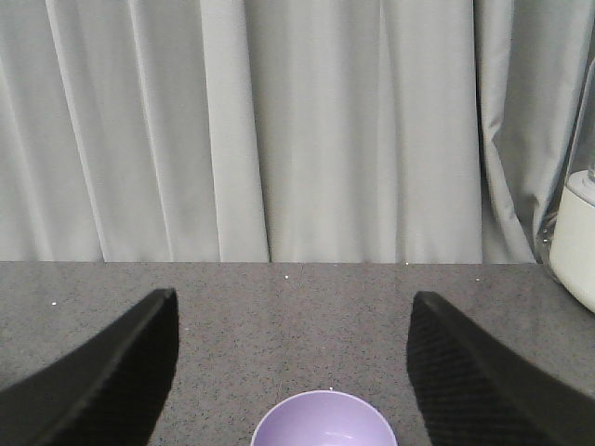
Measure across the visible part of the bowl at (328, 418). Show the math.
Physical size ≈ 12.0 cm
Endpoints: (262, 418), (384, 418)
Apparent size = 384 − 262 = 122 px
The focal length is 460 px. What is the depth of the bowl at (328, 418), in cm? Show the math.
Depth = focal length × physical size ÷ apparent size = 460 × 12.0 ÷ 122 = 45.2 cm
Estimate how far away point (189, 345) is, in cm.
64.5
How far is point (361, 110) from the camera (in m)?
0.740
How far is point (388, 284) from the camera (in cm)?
75.9
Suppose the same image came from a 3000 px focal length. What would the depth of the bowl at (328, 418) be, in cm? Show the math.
Depth = focal length × physical size ÷ apparent size = 3000 × 12.0 ÷ 122 = 295.1 cm
